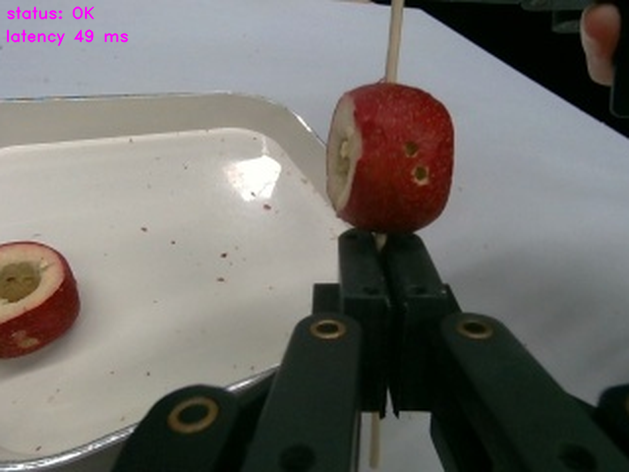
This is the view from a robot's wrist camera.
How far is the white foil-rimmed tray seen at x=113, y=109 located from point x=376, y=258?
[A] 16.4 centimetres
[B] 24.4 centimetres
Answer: A
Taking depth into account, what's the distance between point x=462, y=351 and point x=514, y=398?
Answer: 1.0 centimetres
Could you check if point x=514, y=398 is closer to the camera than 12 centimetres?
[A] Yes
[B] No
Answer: A
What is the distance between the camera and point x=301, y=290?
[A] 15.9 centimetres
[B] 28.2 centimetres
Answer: A
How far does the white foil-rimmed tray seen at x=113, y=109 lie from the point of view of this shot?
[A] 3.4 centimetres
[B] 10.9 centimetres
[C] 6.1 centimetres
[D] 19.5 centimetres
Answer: D
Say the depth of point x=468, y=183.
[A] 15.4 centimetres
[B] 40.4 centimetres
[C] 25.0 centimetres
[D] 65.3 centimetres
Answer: C
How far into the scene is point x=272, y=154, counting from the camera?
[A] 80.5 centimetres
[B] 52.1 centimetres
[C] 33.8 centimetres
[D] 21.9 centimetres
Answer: D
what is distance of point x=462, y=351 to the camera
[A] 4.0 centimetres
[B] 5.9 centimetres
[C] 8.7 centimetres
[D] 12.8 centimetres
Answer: B
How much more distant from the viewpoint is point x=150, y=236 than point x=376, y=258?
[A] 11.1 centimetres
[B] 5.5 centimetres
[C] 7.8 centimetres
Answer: C
